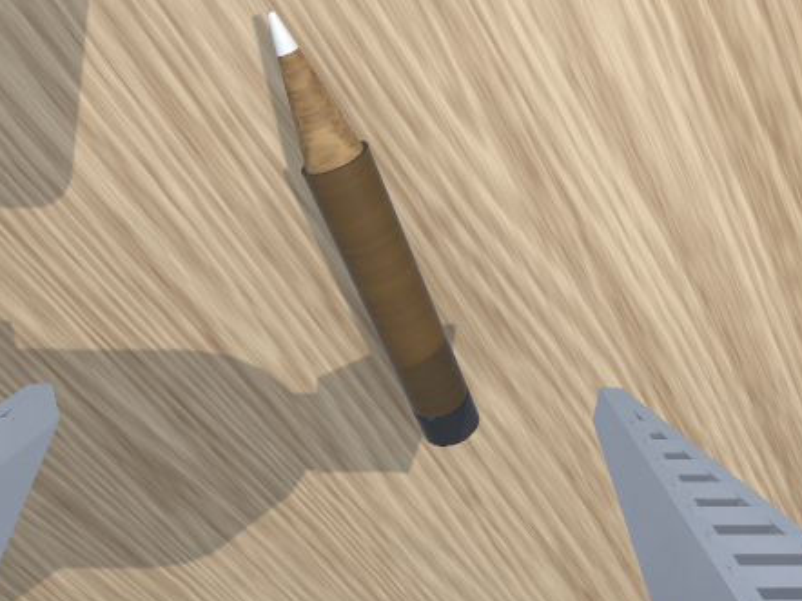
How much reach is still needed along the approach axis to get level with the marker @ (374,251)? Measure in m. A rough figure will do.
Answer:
The fingertips would draw even with the marker @ (374,251) after a forward move of 0.04 meters.
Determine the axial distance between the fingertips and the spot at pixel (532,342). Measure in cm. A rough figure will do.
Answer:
The spot at pixel (532,342) lies ahead of the gripper tips, along the gripper axis, by 5 centimeters.
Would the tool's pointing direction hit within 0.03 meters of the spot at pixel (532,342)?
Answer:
No
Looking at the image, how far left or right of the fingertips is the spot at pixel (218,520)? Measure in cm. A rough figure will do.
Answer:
Seen from the wrist camera, the spot at pixel (218,520) is offset from the fingertips by 4 centimeters left.
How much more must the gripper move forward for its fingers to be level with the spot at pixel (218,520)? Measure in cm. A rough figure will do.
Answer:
Measured along the approach axis, the fingertips are short of the spot at pixel (218,520) by 5 centimeters.
